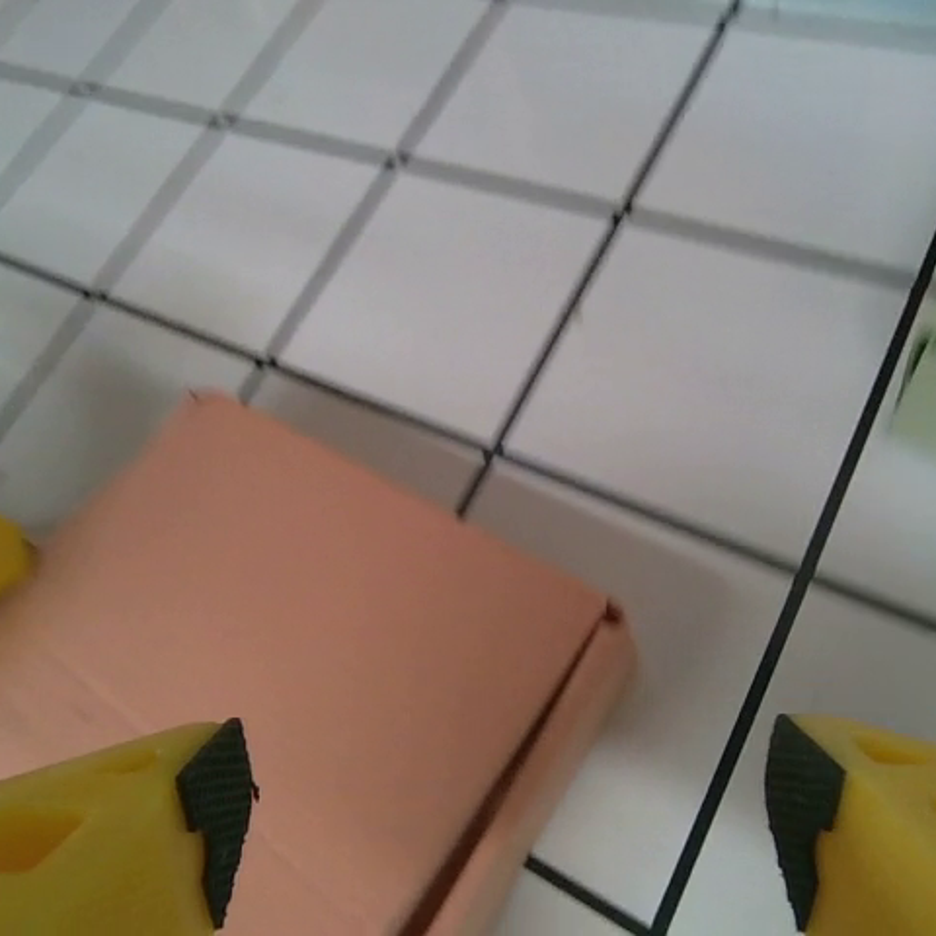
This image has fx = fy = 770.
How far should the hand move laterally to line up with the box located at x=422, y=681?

1.8 cm left

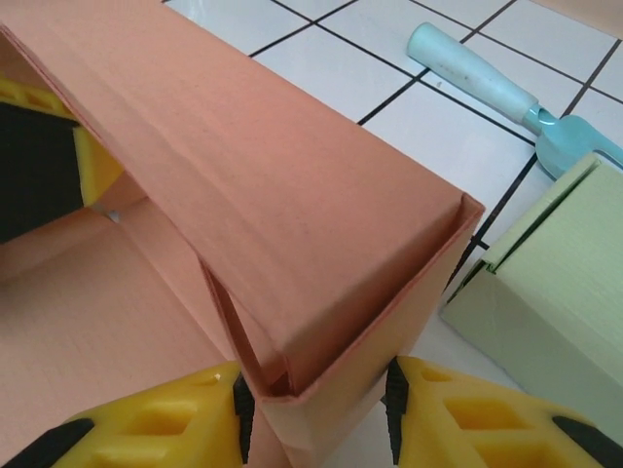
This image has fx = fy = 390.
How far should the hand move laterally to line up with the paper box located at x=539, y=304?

8.3 cm right

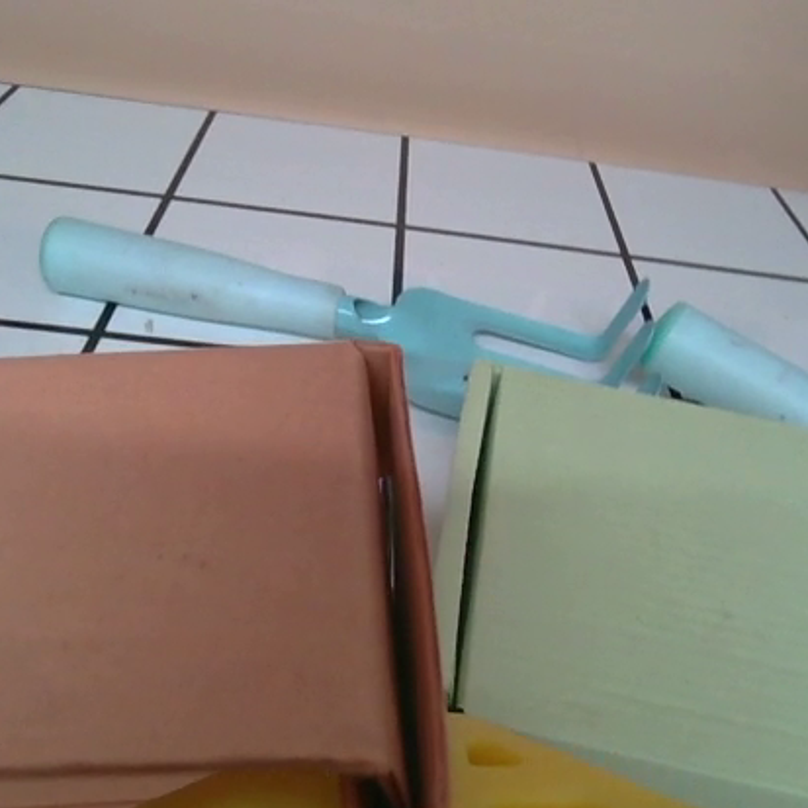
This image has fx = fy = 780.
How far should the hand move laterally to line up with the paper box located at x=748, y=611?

6.9 cm right

